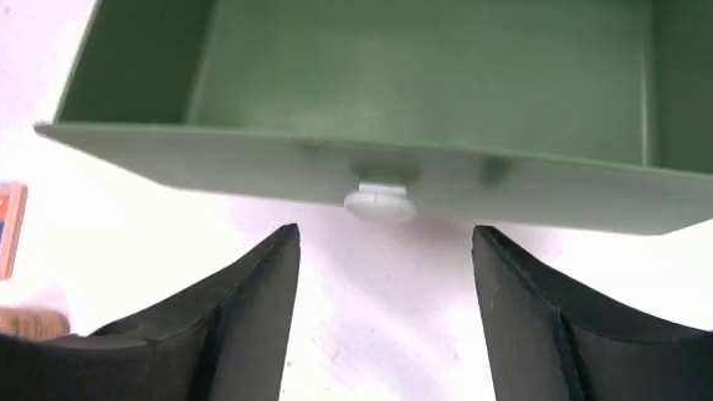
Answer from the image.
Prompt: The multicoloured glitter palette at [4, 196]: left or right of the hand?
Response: Going by the photo, left.

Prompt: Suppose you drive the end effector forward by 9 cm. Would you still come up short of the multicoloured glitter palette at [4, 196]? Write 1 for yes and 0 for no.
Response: 1

